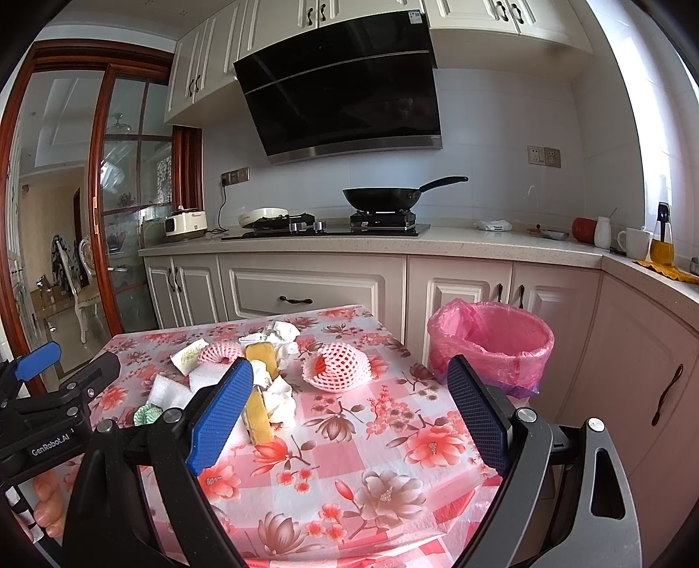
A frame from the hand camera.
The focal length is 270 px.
From where this photo was taken, how far away is the point at (493, 290), in cm? No need to be exact. Digits only.
Answer:
66
Where along the depth axis is the point at (156, 173), counting from the camera, in cm? No need to be exact. Digits only.
Answer:
141
depth from camera for the point at (139, 287)
Measure in cm. No need to be exact. Digits only.
Answer:
144
From the camera's point of view, is the point at (536, 260) more than 90 centimetres away? Yes or no?
Answer:
no
Please tell me the depth of the point at (307, 398) as seen from the camera. Measure in cm. No need to be exact. Digits only.
Answer:
41
Judging from the image, how far is the point at (493, 290) from the point at (316, 262), in cm? No need to be exact. Digits only.
Answer:
53
